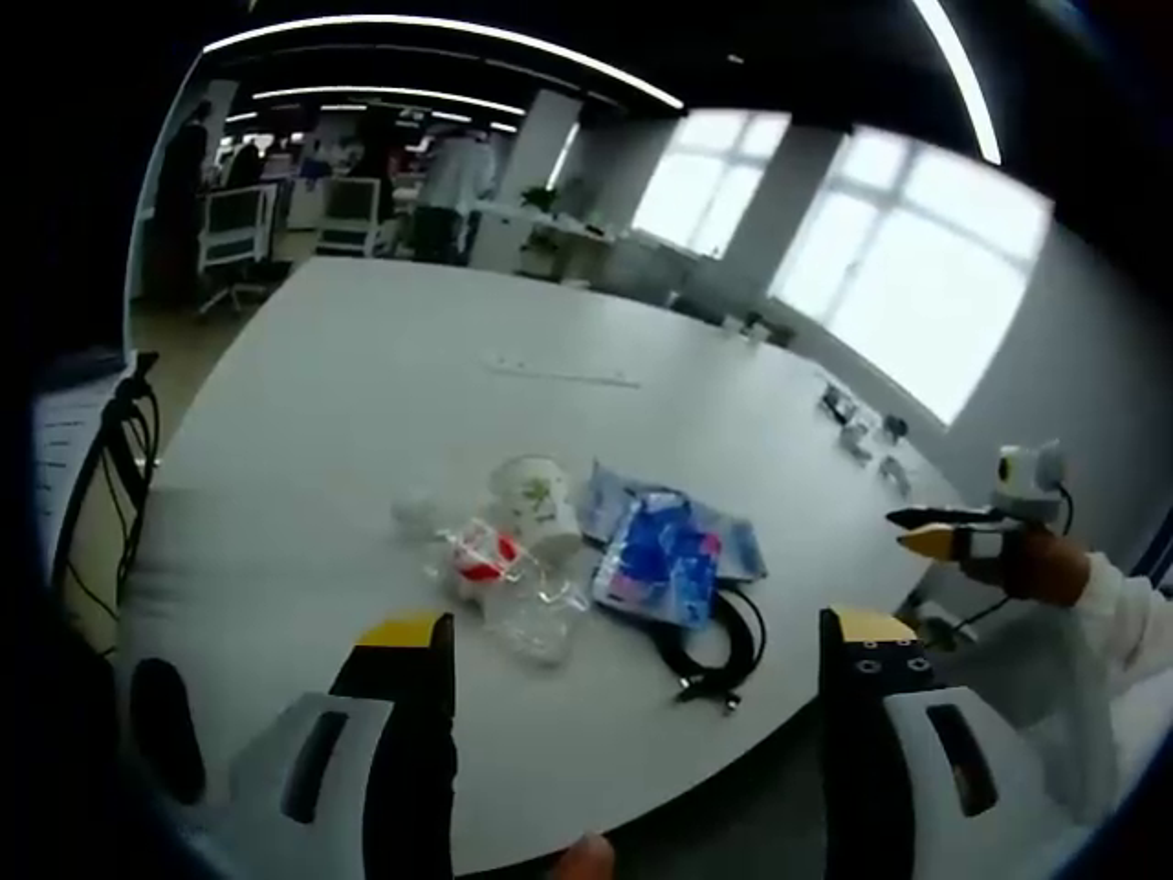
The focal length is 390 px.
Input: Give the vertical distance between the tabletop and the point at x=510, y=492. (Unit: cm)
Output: Approximately 4.7cm.
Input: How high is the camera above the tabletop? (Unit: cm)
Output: Approximately 28.1cm.
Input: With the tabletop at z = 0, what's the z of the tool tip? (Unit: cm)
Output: Approximately 17.6cm.
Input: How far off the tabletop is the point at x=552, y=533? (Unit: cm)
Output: Approximately 5.0cm.
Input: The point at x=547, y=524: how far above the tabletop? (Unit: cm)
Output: Approximately 5.2cm.
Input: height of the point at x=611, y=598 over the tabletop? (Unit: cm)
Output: Approximately 1.9cm.
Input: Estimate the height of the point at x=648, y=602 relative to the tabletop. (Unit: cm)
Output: Approximately 3.5cm.
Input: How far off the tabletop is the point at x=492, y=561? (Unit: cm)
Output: Approximately 5.6cm.
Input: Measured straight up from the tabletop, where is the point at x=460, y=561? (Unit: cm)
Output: Approximately 5.0cm.
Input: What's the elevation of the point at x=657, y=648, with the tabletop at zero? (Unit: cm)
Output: Approximately 0.0cm.
